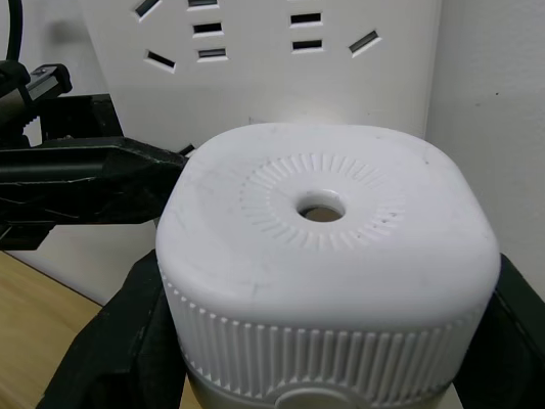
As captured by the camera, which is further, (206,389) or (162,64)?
(162,64)

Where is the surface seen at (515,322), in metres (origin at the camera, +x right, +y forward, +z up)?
(0.040, 0.064, -0.019)

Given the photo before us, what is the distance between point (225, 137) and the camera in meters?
0.085

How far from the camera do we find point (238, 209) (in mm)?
68

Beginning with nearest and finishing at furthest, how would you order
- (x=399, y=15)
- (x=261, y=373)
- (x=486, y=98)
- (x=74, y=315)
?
(x=261, y=373) → (x=399, y=15) → (x=486, y=98) → (x=74, y=315)

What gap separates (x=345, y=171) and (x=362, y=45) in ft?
0.127

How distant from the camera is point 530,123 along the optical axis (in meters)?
0.120

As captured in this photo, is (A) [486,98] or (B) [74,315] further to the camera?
(B) [74,315]

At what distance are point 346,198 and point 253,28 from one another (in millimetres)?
52

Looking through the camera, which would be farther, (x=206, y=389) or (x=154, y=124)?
(x=154, y=124)

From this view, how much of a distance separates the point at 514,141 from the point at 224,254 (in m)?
0.109

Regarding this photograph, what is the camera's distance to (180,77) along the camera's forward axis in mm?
109

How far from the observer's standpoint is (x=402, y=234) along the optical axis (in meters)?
0.063

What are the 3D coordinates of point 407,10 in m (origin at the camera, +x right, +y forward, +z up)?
(0.031, 0.090, 0.044)

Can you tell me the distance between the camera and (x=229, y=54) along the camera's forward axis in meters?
0.102

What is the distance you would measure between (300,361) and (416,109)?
0.256 ft

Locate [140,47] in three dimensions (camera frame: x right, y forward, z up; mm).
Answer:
(-35, 105, 41)

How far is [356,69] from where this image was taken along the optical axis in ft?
0.326

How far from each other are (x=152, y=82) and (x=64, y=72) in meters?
0.081

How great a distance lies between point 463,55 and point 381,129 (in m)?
0.049

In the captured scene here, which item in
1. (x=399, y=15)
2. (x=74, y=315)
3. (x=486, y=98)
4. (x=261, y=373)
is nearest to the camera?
(x=261, y=373)

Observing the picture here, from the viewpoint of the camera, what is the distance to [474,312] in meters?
0.060

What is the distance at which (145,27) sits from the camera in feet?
0.329
